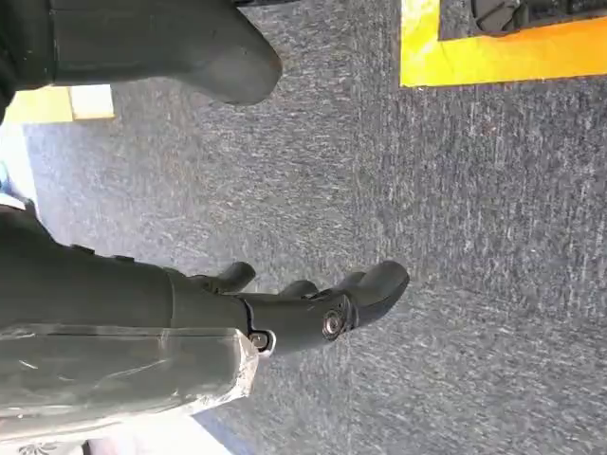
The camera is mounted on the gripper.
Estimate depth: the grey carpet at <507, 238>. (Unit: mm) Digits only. 584
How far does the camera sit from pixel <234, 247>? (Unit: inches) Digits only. 41.8
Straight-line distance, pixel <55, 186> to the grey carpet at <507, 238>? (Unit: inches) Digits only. 84.0
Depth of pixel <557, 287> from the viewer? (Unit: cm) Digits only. 55.5
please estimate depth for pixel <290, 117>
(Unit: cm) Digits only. 82.3
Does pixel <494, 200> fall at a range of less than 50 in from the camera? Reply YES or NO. YES
